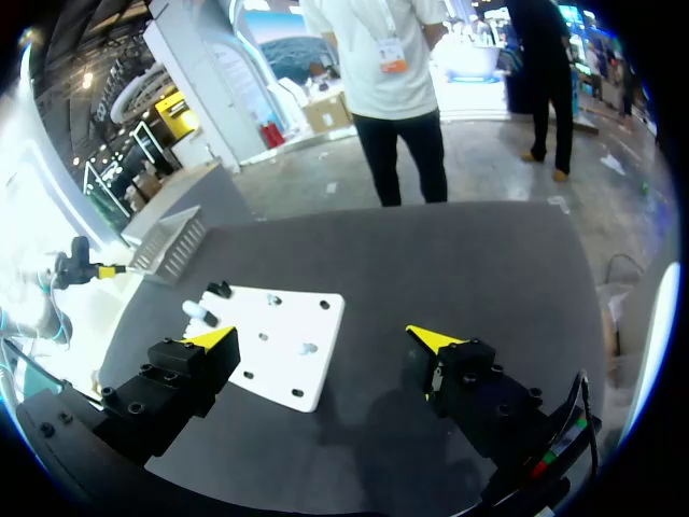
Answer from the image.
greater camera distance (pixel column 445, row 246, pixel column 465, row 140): Pixel column 465, row 140
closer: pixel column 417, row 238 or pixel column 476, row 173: Pixel column 417, row 238
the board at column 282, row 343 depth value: 28.3 centimetres
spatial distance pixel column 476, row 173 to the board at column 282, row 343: 180.6 centimetres
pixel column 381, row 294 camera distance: 28.7 centimetres
